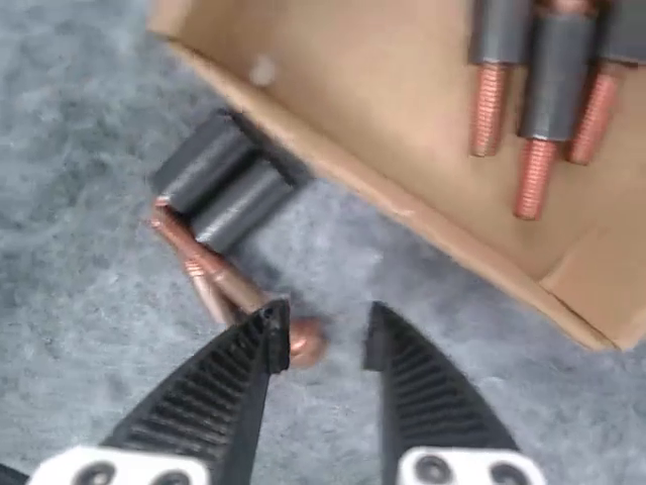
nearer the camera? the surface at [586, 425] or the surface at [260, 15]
the surface at [260, 15]

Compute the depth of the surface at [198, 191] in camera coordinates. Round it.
15cm

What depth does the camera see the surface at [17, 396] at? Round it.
19cm

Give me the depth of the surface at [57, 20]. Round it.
15cm

